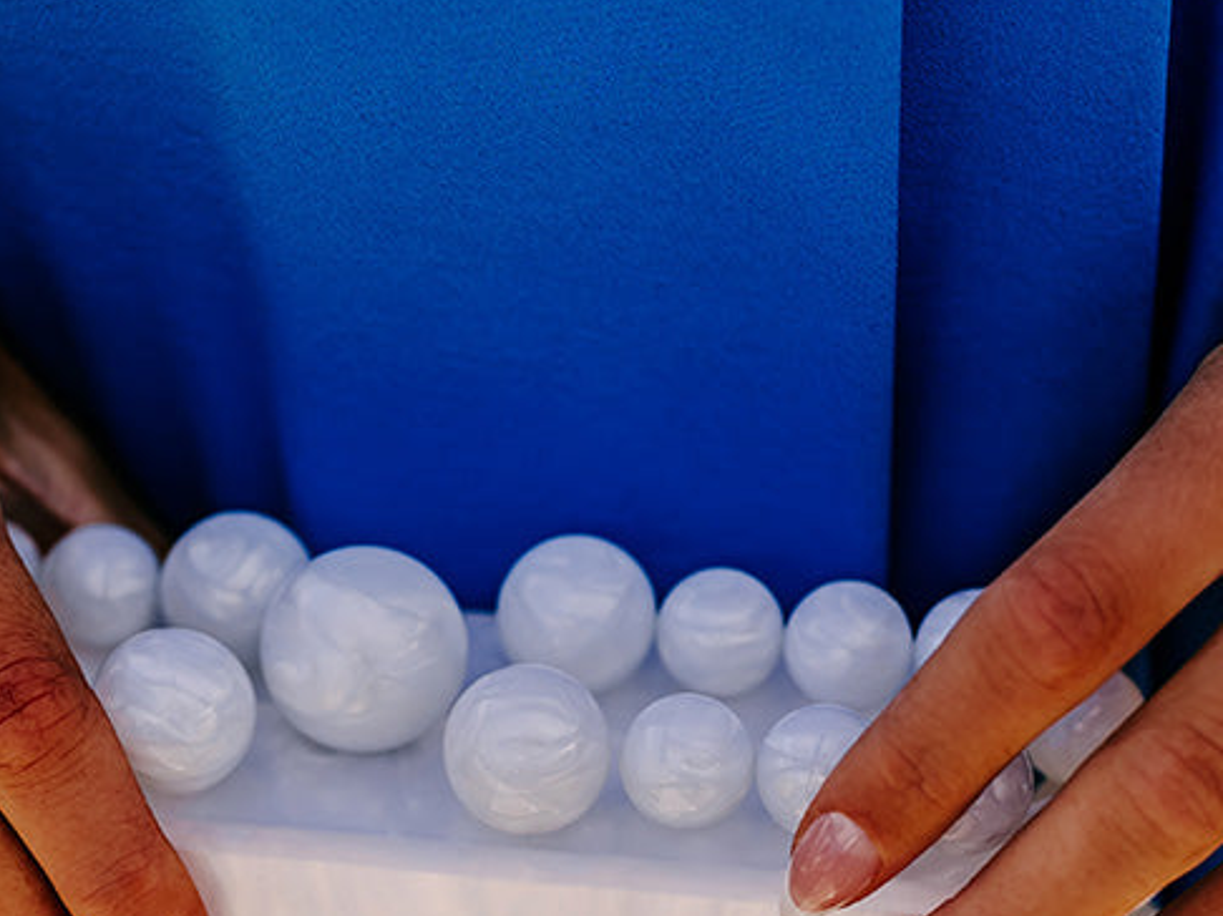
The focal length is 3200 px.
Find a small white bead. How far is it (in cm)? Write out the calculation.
Position in the image: (363, 650)
Edges: (262, 658), (466, 640)
Span in the image = sqrt((466 - 262)^2 + (658 - 640)^2) = 205 px
True span ≈ 2.8 cm
Depth = focal length * true span / span in the image = 3200 * 2.8 / 205 = 43.7 cm
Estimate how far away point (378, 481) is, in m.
0.479
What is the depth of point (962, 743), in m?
0.401
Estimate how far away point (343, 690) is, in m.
0.436
